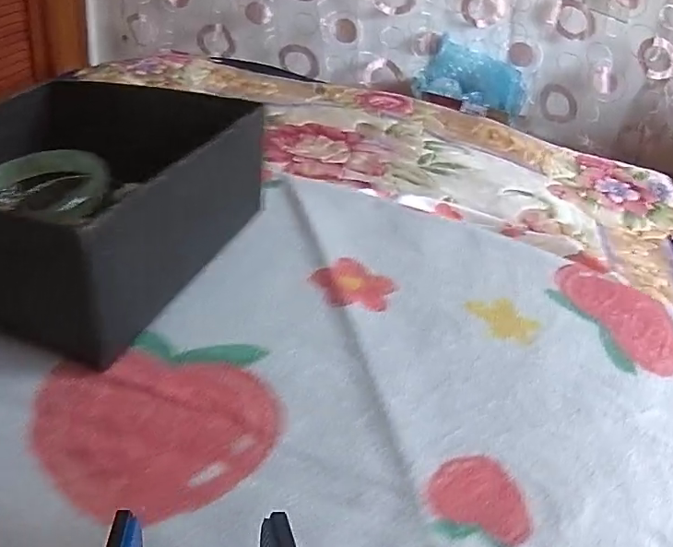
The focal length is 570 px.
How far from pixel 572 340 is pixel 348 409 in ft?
0.377

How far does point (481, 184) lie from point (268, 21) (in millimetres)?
1302

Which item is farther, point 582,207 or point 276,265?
point 582,207

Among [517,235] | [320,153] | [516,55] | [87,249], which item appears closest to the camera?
[87,249]

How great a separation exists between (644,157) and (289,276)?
2.037 m

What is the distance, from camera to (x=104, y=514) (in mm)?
133

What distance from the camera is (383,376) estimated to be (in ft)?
0.639

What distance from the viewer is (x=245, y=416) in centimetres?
17.1

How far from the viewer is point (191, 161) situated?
189mm

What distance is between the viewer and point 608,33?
1689 mm

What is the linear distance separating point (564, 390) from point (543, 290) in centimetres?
6.8

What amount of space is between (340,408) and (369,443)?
0.053ft

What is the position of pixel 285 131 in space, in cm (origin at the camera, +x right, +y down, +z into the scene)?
(-9.5, -29.5, 115.4)

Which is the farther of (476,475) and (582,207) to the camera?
(582,207)

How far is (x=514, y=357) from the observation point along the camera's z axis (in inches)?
8.53

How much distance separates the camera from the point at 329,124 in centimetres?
121.3

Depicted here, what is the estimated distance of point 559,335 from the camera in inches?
9.22

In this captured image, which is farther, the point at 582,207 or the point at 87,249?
the point at 582,207

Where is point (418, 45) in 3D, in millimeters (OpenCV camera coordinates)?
(328, -829, 1944)

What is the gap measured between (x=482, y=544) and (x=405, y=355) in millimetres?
77

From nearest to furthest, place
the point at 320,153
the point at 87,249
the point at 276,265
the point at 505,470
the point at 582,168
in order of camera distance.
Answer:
the point at 87,249 → the point at 505,470 → the point at 276,265 → the point at 320,153 → the point at 582,168

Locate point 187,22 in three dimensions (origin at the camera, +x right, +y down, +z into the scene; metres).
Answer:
(-0.522, -1.015, 2.047)

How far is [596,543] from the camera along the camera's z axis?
151 millimetres
